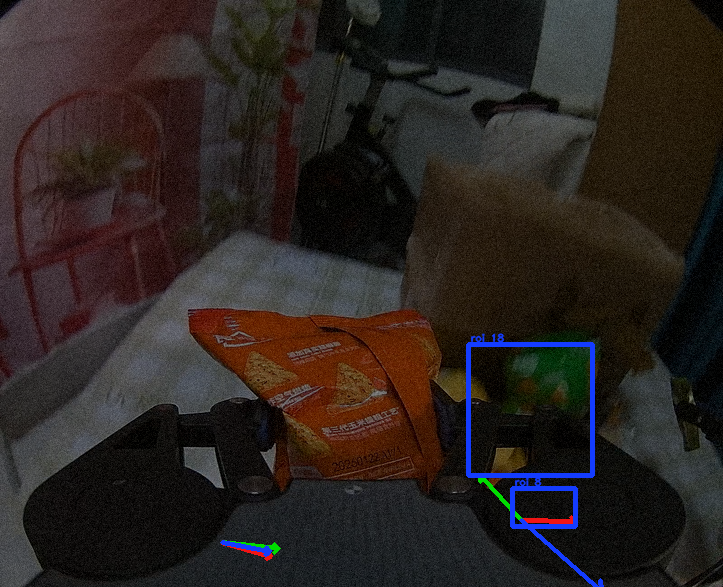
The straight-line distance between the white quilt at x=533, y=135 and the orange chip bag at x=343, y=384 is 998 mm.
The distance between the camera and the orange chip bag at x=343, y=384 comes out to 114 mm.
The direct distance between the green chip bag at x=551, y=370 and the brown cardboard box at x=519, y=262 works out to 102 mm.
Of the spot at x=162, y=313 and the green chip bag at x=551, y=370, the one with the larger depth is the spot at x=162, y=313.
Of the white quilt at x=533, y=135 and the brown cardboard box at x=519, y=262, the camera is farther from the white quilt.
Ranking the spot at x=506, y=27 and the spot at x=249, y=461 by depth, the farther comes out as the spot at x=506, y=27.
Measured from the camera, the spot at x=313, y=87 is 1492 mm away.
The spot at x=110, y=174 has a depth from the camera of 635 mm.
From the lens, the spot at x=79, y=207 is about 599 mm away.
